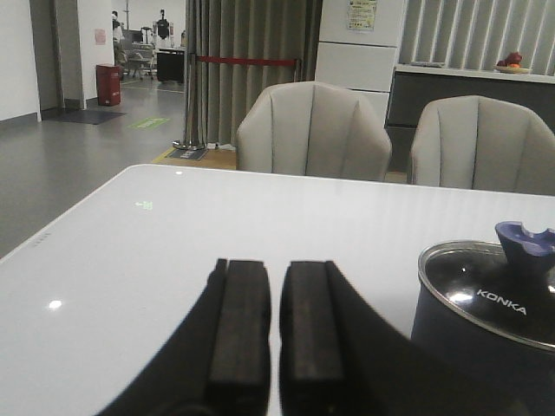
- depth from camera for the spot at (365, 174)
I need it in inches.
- The spot at (365, 174) sits about 51.9 inches away.
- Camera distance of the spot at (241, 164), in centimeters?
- I'd estimate 130.3 centimeters.
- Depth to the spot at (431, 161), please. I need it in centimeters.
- I'd say 129.7 centimeters.
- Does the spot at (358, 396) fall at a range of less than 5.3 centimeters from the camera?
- nope
